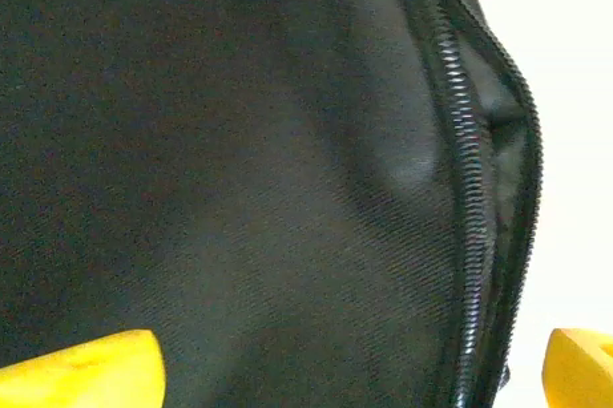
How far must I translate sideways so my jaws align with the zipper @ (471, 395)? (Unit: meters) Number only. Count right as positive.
0.030
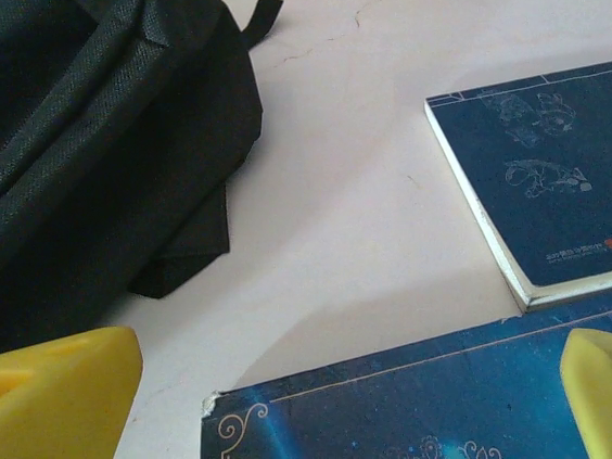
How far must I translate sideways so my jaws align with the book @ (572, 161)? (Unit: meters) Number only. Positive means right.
0.103
